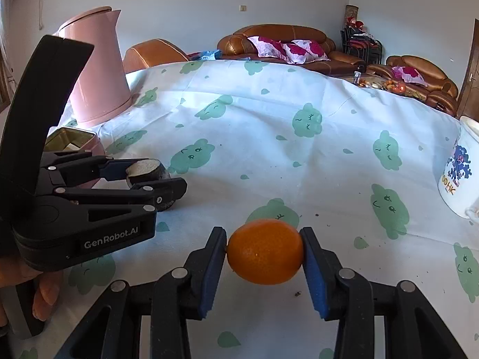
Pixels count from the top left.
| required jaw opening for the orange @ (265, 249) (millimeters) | 38 |
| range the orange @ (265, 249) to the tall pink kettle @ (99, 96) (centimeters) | 40.9 |
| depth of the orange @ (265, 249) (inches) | 3.7 |
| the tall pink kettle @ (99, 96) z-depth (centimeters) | 29.3 |
